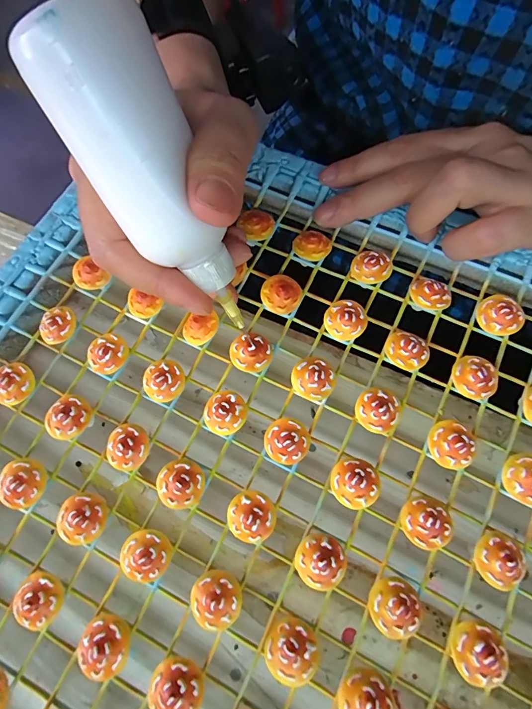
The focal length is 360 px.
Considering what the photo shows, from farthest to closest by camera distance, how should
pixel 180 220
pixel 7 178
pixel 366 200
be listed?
pixel 7 178 → pixel 366 200 → pixel 180 220

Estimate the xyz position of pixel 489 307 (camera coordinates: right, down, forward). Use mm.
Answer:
(105, -22, 170)

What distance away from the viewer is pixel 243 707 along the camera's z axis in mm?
132

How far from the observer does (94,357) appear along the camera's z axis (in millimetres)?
172

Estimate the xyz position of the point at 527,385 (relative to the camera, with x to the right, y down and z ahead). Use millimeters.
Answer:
(117, 14, 162)

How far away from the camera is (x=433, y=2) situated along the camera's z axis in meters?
0.153

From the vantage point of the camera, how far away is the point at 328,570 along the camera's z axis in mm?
140

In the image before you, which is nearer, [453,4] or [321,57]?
[453,4]

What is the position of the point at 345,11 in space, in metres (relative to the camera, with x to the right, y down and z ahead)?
(0.043, -0.185, 0.195)

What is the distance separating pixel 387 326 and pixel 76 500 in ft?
0.524

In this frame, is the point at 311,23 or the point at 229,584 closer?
the point at 229,584

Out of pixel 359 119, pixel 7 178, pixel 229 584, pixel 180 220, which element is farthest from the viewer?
pixel 7 178

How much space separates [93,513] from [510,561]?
0.540ft

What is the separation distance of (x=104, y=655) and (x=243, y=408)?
10.3 cm

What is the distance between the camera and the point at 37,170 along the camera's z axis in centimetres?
137.2

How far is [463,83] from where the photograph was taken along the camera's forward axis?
6.81 inches

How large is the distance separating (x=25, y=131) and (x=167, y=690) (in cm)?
188.4

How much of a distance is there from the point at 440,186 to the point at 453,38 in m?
0.068

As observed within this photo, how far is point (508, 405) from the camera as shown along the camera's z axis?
170 millimetres

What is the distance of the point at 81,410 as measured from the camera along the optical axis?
0.164 metres

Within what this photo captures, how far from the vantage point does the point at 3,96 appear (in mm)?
1536

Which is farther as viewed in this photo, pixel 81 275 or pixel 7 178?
pixel 7 178

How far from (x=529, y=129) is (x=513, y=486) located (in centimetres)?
17.0
